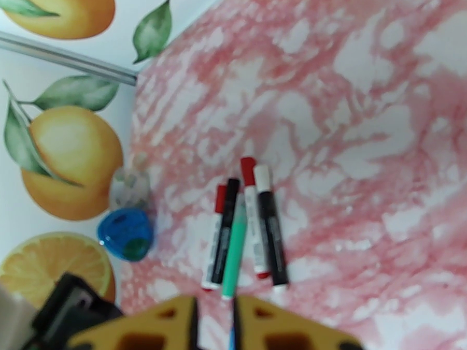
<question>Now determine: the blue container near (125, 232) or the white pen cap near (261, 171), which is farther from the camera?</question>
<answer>blue container</answer>
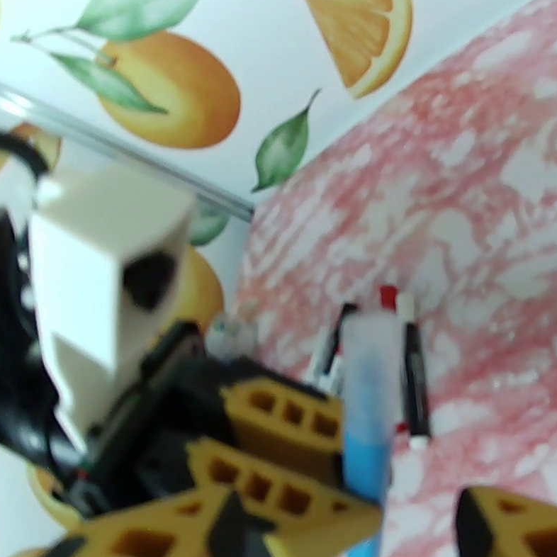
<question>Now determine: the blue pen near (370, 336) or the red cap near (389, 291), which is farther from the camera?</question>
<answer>red cap</answer>
